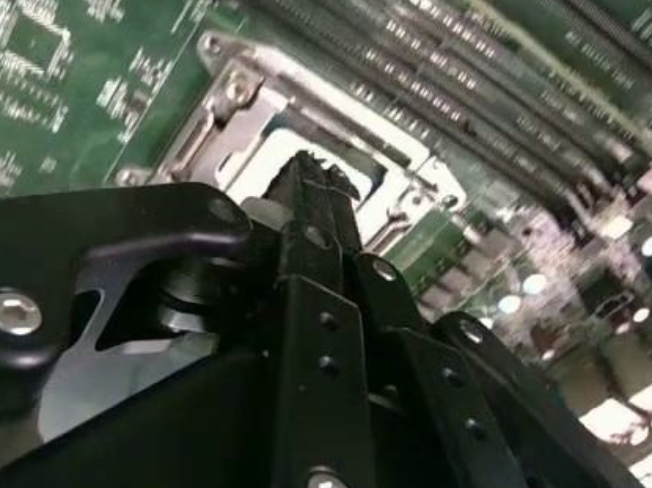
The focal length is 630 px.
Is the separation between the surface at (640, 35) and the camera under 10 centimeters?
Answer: no
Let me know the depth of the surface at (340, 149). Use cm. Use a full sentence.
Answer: Seen from the camera, the surface at (340, 149) lies at a depth of 19.8 centimeters.
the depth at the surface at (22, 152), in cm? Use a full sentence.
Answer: Seen from the camera, the surface at (22, 152) lies at a depth of 19.9 centimeters.
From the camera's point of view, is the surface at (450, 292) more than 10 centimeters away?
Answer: yes
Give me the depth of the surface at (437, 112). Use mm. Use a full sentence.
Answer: Looking through the camera, the surface at (437, 112) is about 195 millimeters away.
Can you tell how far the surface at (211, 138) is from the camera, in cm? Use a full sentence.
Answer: Relative to the camera, the surface at (211, 138) sits at a depth of 19.2 centimeters.
